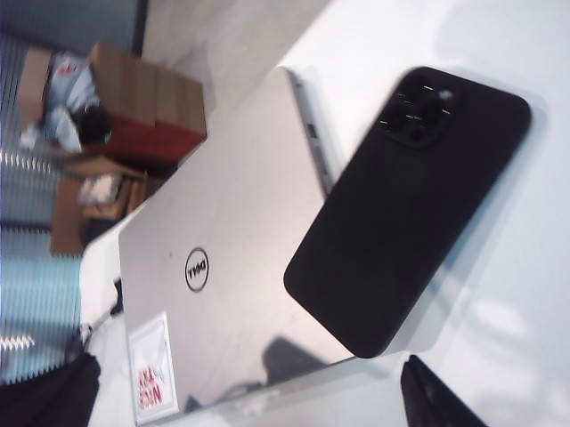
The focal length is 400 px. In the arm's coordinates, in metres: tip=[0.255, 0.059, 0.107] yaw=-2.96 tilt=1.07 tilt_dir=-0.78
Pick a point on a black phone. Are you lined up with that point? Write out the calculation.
Black phone: pixel (409, 205)
Going straight down, the gripper lands at: (504, 347)
Gap right in the picture ≈ -0.034 m
Gap up in the picture ≈ 0.073 m
Picture right, in the arm's axes = (cos(yaw), sin(yaw)) = (cos(-2.96), sin(-2.96)) = (-0.984, -0.181)
Picture up, in the arm's axes = (-sin(yaw), cos(yaw)) = (0.181, -0.984)
Move = gap right * picture right + gap up * picture up = -0.034 * (-0.984, -0.181) + 0.073 * (0.181, -0.984) = (0.047, -0.066) m
Goal = tip + move = (0.255, 0.059) + (0.047, -0.066) = (0.302, -0.007) m
Length of the move = sqrt(0.047^2 + (-0.066)^2) = 0.081 m
Lined up (within 0.02 m)? 0.081 >= 0.02, so no
